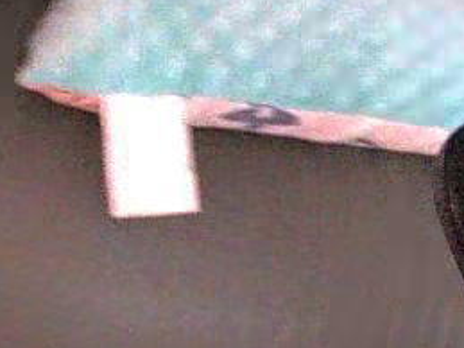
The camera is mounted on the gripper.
> Panning which way, left or right, would carry the white tag @ (147, 142) out of view before it ever reaches the centre? Return JSON.
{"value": "right"}
> Suppose the image is cut in two down the middle and only the left piece is saved. Is the white tag @ (147, 142) in the saved piece? Return JSON.
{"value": "yes"}
